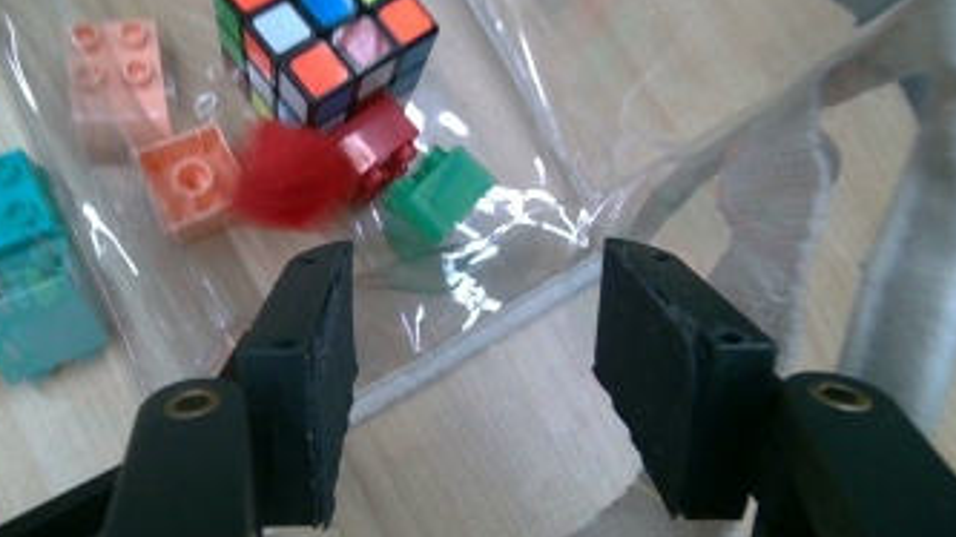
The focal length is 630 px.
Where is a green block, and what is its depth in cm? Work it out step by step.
Position in the image: (429, 199)
Edges: (408, 222), (471, 159)
Size in the image = sqrt((471 - 408)^2 + (222 - 159)^2) = 89 px
Physical size: about 3.4 cm
Depth = focal length * physical size / size in the image = 630 * 3.4 / 89 = 24.1 cm
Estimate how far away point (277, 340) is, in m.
0.07
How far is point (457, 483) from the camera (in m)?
0.24
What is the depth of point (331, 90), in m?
0.20
